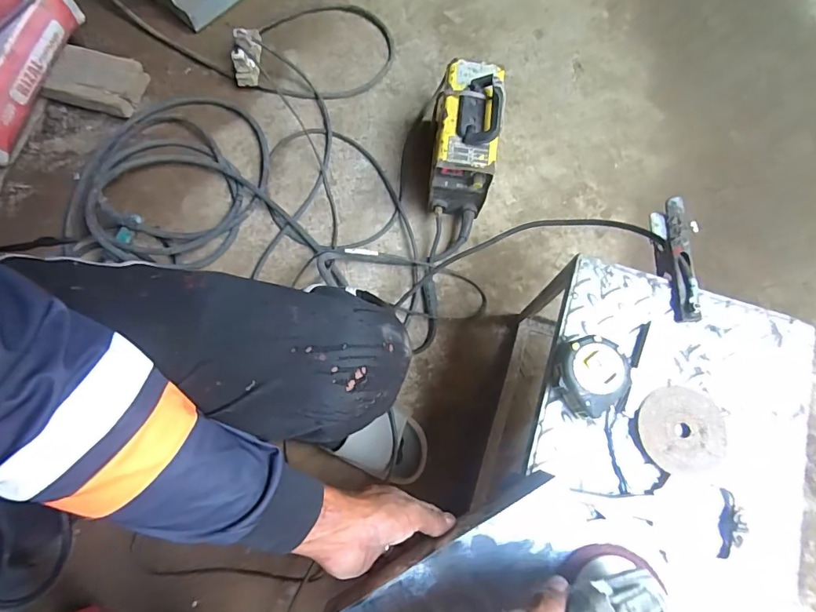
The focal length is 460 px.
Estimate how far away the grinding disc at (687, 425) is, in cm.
51.1
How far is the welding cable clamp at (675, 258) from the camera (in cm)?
59.4
